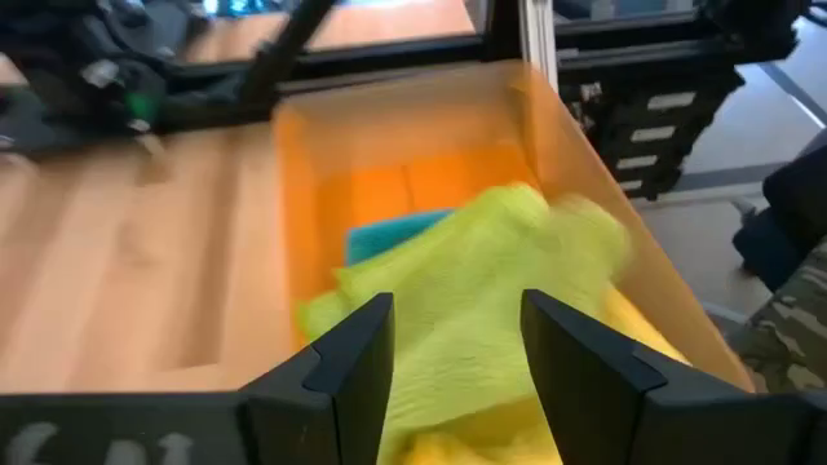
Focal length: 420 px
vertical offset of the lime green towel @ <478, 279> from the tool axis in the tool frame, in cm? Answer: 3.8 cm down.
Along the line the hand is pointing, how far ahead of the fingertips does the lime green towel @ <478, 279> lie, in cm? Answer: Approx. 9.7 cm.
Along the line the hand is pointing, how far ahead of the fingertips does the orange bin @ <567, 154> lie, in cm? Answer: Approx. 17.5 cm.
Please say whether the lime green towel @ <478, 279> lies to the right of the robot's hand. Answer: Yep.
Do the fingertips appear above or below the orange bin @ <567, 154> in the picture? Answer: Below.
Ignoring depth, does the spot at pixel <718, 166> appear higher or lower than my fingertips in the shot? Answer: Higher.
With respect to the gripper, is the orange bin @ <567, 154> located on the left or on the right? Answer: Right.
